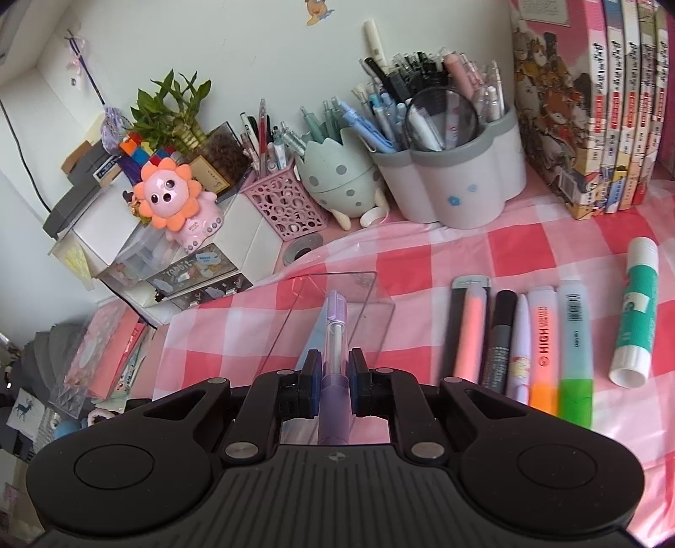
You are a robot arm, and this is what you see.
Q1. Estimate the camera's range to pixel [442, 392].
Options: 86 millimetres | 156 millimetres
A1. 86 millimetres

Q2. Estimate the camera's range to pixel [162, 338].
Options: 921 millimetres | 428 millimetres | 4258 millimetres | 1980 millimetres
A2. 428 millimetres

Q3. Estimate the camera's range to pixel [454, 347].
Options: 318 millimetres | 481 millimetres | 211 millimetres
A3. 211 millimetres

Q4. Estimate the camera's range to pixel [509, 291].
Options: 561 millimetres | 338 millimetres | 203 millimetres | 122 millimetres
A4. 203 millimetres

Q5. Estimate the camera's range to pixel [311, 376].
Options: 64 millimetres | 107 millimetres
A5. 107 millimetres

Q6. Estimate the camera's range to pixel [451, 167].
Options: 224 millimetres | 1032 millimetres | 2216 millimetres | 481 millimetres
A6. 224 millimetres

